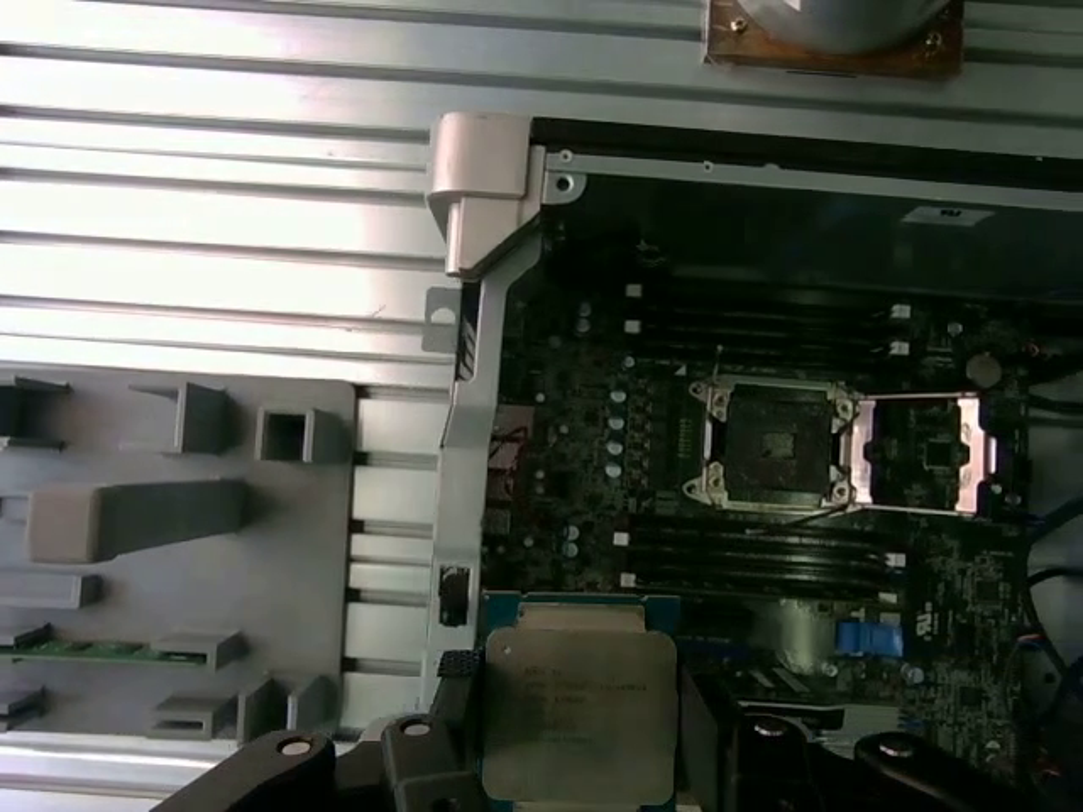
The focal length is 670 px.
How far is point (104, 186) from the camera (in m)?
0.413
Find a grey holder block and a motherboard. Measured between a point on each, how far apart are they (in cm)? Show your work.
Grey holder block: pixel (80, 523), depth ≈ 24.9 cm
Motherboard: pixel (796, 460), depth ≈ 37.3 cm
Gap in the image plane ≈ 31.5 cm
Depth gap = 37.3 - 24.9 = 12.4 cm
Total distance = √(gap in the image plane² + depth gap²) = √(31.5² + 12.4²) = 33.9 cm
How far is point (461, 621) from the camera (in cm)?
22.1
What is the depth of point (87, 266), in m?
0.408
